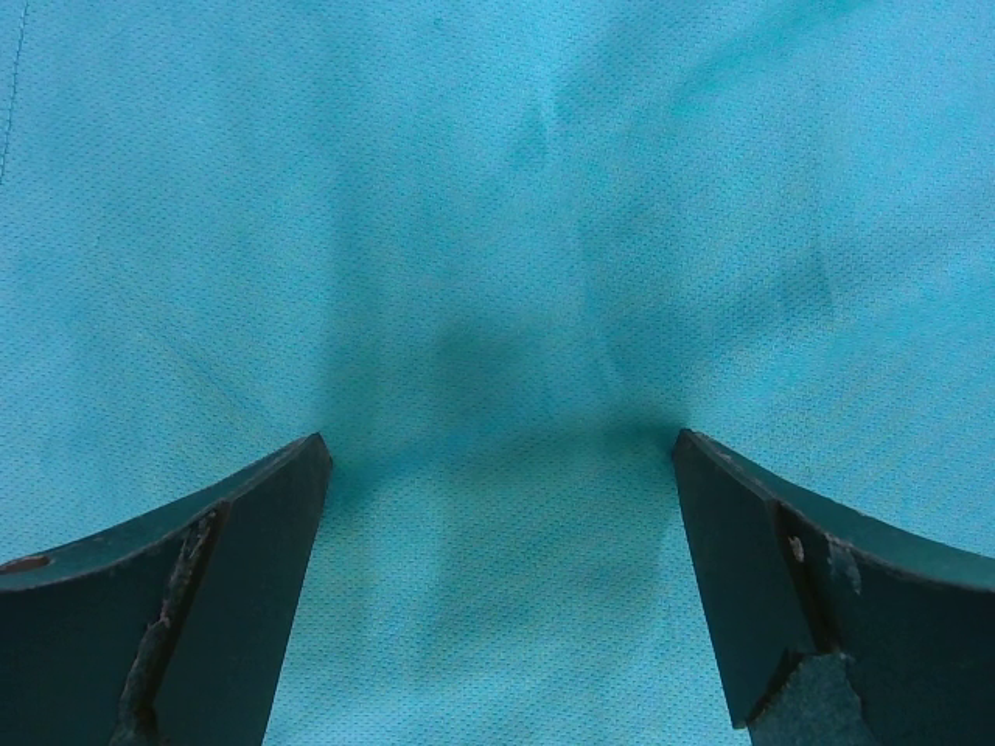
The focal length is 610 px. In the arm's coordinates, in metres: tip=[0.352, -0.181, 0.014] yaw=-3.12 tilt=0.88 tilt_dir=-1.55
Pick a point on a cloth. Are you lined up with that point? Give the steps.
Cloth: pixel (495, 241)
Where the gripper would land if lowered straight down: (499, 449)
Error right in the image ≈ 0.000 m
Error up in the image ≈ 0.051 m
Image right, in the arm's axes = (cos(yaw), sin(yaw)) = (cos(-3.12), sin(-3.12)) = (-1.000, -0.022)
Image up, in the arm's axes = (-sin(yaw), cos(yaw)) = (0.022, -1.000)
Move = error right × image right + error up × image up = 0.000 × (-1.000, -0.022) + 0.051 × (0.022, -1.000) = (0.001, -0.051) m
New position = tip + move = (0.352, -0.181) + (0.001, -0.051) = (0.353, -0.232) m
Distance to move = √(0.001² + (-0.051)²) = 0.051 m
Lined up (within 0.02 m)? 0.051 ≥ 0.02, so no
